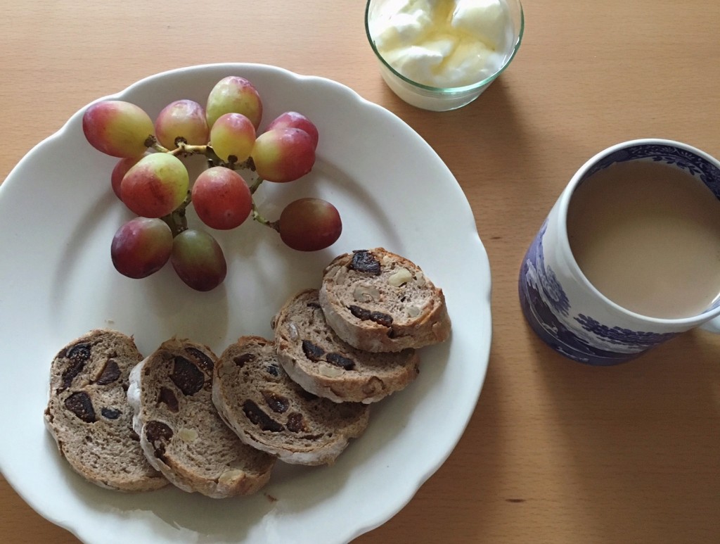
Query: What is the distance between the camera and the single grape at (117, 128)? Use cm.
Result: 43.9 centimeters
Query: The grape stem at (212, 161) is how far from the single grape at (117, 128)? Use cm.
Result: 4.9 centimeters
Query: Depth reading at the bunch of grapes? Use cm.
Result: 42.9 centimeters
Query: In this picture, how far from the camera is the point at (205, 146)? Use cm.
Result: 44.7 centimeters
